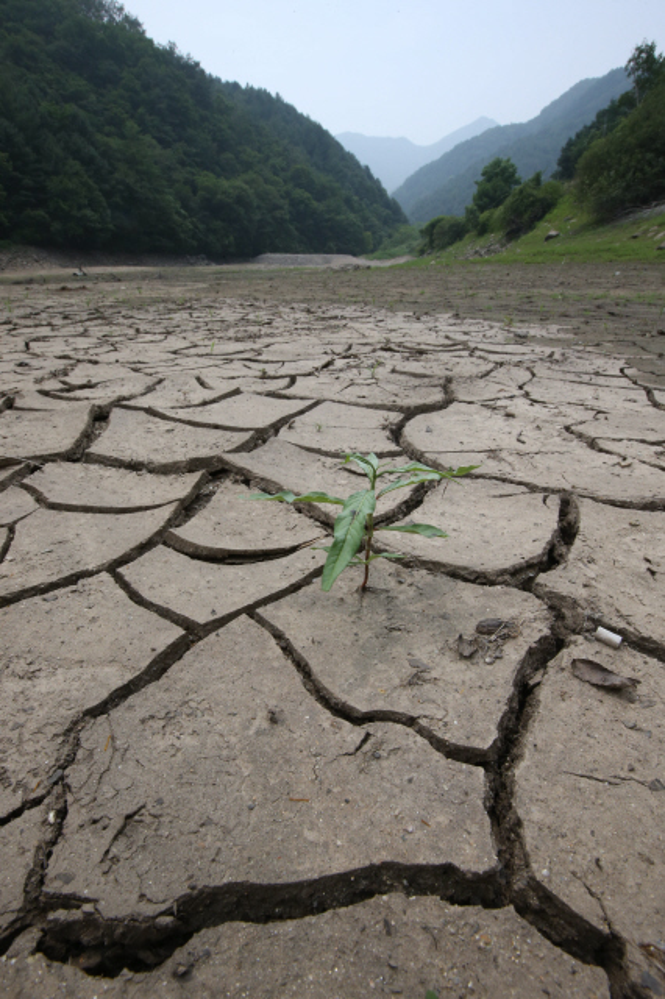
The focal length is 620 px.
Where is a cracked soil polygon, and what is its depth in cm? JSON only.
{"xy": [252, 787], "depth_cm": 46.5}
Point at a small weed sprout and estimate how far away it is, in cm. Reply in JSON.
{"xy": [364, 514], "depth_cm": 57.8}
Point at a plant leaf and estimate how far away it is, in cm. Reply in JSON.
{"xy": [348, 534], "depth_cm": 55.9}
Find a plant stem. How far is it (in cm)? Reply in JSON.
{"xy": [367, 550], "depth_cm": 65.9}
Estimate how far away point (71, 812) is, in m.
0.449
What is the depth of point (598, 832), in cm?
42.8
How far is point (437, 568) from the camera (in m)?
0.689
